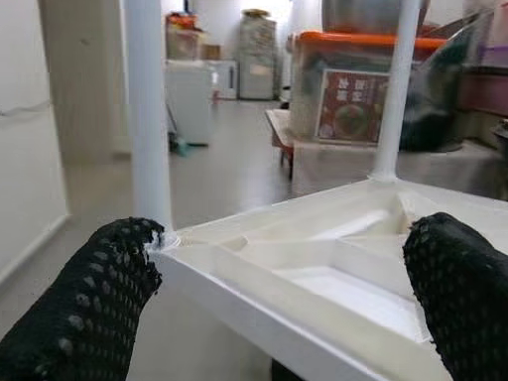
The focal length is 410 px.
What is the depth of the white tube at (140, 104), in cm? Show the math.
Actual size ≈ 3.3 cm
Edges: (127, 105), (164, 103)
Apparent size = √((164 − 127)² + (105 − 103)²) = 37 px
Depth = focal length × actual size ÷ apparent size = 410 × 3.3 ÷ 37 = 36.6 cm
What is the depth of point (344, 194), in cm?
65.0
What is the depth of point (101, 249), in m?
0.079
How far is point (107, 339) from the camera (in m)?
0.071
